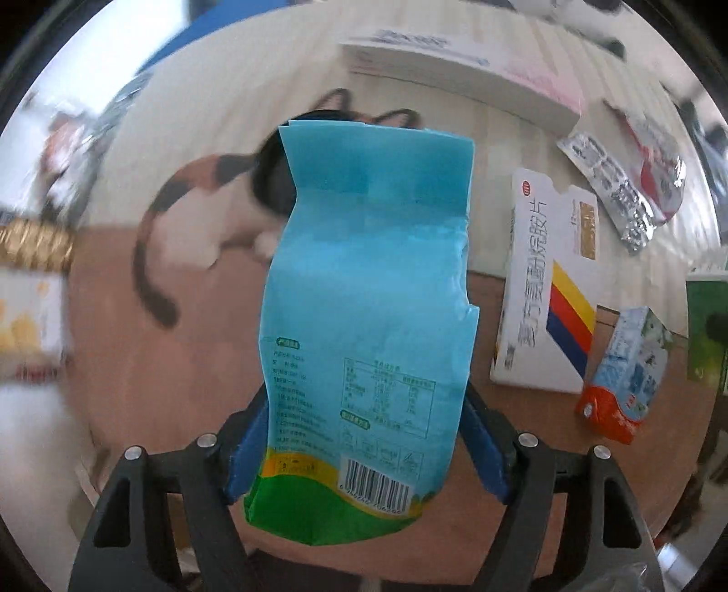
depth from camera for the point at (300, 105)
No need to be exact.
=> 0.22 meters
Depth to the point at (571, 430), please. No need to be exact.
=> 0.16 meters
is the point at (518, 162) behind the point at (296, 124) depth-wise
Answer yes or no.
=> Yes
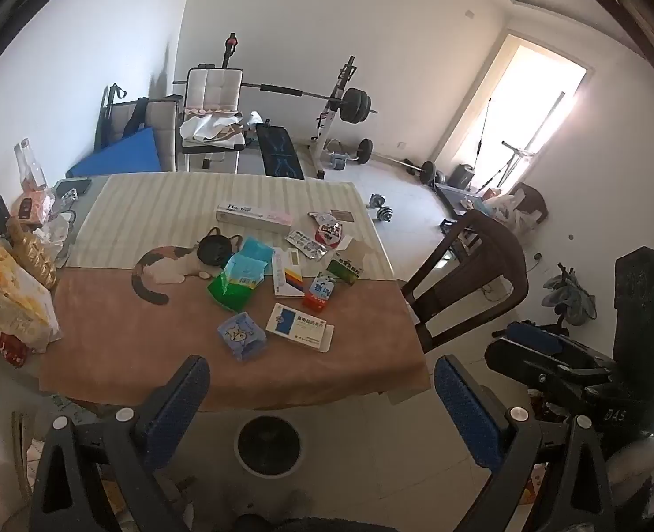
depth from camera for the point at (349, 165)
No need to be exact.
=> 2.58 meters
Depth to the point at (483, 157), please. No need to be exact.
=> 2.97 meters
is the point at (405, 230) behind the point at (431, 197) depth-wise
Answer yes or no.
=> No
